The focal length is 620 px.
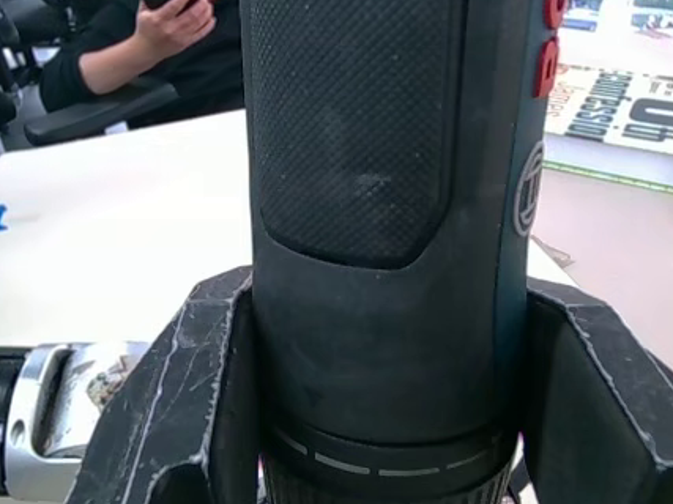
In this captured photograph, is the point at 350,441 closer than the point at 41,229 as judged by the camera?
Yes

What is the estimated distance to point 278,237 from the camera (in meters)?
0.07

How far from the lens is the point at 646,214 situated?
1.508 ft

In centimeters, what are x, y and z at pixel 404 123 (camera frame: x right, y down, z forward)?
(0.7, -1.3, 6.0)

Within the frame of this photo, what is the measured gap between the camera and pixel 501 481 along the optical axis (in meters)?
0.09

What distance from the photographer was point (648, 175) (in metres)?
0.48

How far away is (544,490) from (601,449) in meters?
0.02

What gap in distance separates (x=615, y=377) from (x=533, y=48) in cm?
3.5

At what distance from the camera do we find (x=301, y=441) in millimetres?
80

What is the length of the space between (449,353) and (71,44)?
1.01 metres

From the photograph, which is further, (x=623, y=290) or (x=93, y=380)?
(x=623, y=290)

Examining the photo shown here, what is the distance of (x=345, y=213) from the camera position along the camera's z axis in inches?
2.58

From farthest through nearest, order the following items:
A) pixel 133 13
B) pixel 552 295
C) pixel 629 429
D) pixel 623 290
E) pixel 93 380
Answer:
1. pixel 133 13
2. pixel 623 290
3. pixel 93 380
4. pixel 552 295
5. pixel 629 429

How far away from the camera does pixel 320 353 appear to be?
0.07 meters

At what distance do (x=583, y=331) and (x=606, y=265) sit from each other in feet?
1.23

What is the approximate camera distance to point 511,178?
0.07m

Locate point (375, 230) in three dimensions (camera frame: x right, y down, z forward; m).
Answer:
(0.004, -0.002, 0.065)

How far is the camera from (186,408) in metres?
0.06

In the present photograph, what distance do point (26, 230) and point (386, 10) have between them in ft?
1.61

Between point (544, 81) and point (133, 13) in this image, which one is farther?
point (133, 13)

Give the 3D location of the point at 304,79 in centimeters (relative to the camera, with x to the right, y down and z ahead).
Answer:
(-0.3, -1.8, 6.3)

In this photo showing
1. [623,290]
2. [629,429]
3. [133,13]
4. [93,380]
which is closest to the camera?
[629,429]
